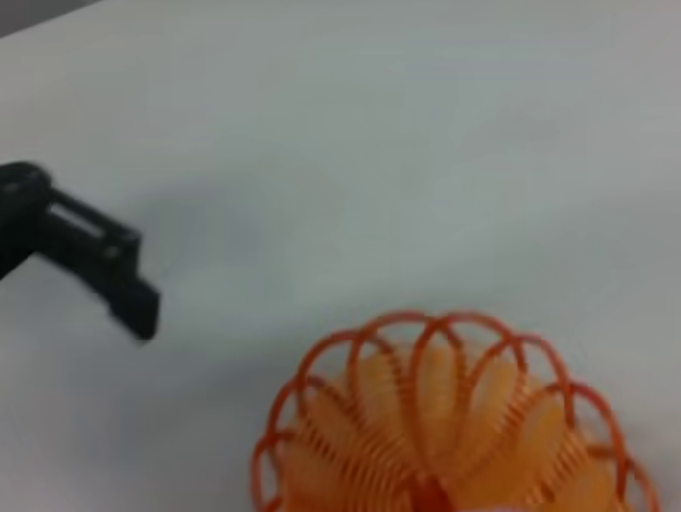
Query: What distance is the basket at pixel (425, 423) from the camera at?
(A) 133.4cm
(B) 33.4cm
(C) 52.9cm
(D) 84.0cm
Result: (B) 33.4cm
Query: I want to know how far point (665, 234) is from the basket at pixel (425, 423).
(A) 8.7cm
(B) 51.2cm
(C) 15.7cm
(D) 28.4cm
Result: (C) 15.7cm
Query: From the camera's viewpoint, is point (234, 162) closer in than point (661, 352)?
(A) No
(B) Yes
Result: (A) No
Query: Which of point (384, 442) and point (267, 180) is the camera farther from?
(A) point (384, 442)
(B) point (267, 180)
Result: (B) point (267, 180)
